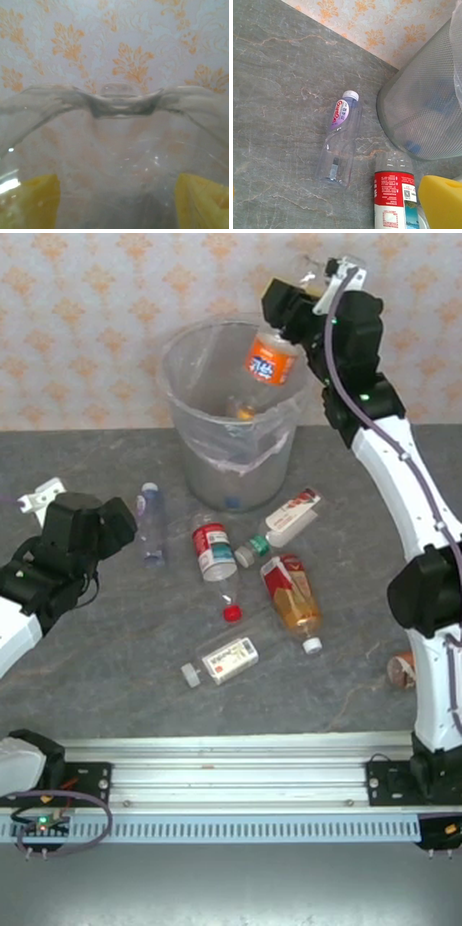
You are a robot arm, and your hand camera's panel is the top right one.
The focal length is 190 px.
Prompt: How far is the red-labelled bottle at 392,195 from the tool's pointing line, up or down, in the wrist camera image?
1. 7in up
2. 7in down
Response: 2

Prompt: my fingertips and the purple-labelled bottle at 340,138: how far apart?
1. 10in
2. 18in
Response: 1

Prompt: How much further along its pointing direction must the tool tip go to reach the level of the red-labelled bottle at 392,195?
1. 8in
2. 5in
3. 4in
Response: 2

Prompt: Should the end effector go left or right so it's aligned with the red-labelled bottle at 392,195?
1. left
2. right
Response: 2

